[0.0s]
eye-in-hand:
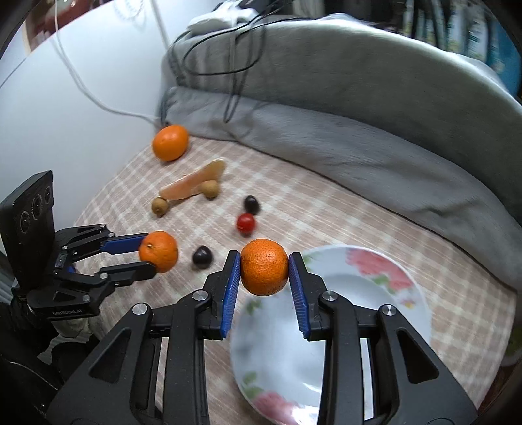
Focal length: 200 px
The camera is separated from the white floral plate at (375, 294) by 0.155 metres.
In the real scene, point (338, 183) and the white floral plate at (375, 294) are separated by 0.156 metres, point to point.
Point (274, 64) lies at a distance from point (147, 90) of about 0.325 metres.
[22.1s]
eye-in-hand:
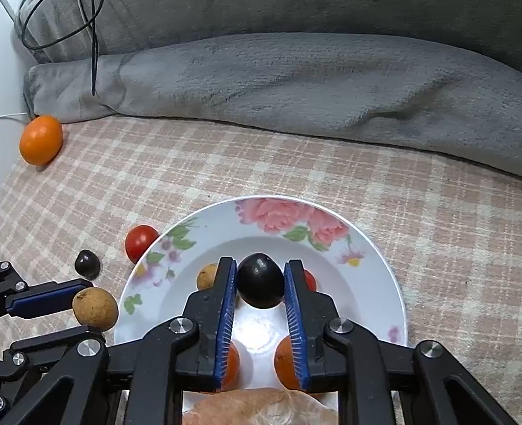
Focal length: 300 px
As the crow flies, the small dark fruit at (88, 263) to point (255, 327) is 0.157 metres.
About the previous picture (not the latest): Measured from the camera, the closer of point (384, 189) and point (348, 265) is point (348, 265).
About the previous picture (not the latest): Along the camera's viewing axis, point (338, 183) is 0.260 metres out.
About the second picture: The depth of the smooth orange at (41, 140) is 0.323 metres.
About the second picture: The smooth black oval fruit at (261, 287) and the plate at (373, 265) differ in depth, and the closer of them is the smooth black oval fruit.
